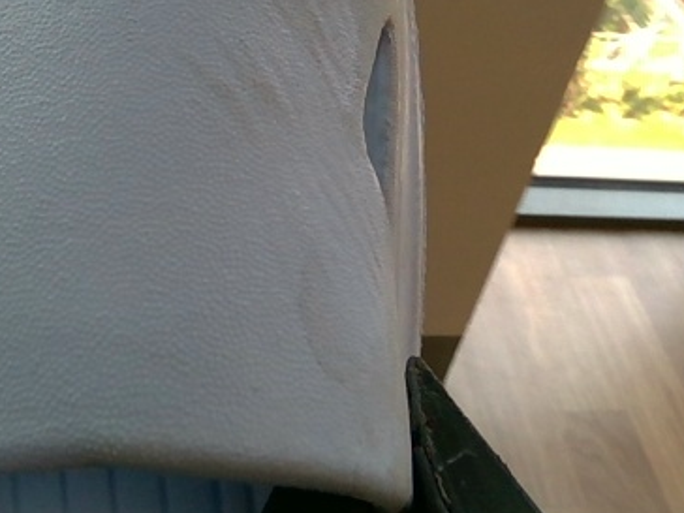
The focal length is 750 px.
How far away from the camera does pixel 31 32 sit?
2.76 inches

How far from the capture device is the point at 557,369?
0.911 m

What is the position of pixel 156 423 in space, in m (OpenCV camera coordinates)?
(-0.015, 0.014, 0.062)

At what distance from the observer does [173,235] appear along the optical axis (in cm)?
6.6

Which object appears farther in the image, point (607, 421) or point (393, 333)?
point (607, 421)

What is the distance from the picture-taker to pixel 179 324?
0.064 metres

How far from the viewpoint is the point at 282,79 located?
0.075 meters

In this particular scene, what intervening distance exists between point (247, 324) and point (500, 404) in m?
0.828

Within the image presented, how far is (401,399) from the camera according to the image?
0.258 feet

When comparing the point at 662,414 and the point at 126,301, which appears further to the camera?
the point at 662,414

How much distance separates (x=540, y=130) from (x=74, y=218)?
0.507 m

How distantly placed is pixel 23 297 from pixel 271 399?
0.075ft

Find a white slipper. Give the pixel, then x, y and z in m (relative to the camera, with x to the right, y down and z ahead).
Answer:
(77,132), at (-0.024, -0.011, 0.068)

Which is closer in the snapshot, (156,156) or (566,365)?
(156,156)

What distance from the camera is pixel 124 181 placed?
0.067 metres

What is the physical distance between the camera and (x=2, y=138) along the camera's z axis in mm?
67

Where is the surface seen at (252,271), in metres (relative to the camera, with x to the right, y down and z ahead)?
(-0.008, 0.001, 0.068)
